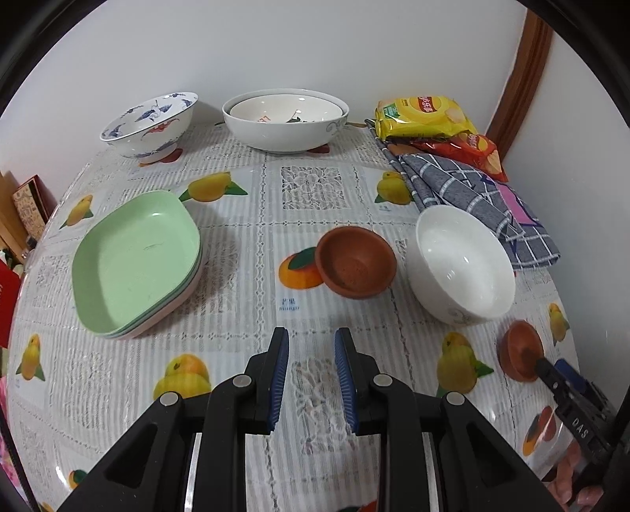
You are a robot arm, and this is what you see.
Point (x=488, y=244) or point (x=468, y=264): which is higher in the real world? Point (x=488, y=244).
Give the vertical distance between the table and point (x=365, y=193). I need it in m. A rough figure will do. 0.00 m.
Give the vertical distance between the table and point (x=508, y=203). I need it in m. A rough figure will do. 0.04 m.
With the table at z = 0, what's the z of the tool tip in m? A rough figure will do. 0.06 m.
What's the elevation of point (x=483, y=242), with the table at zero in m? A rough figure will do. 0.05 m.
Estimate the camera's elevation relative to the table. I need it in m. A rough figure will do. 0.19 m.
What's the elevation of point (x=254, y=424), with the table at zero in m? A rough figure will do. 0.11 m.
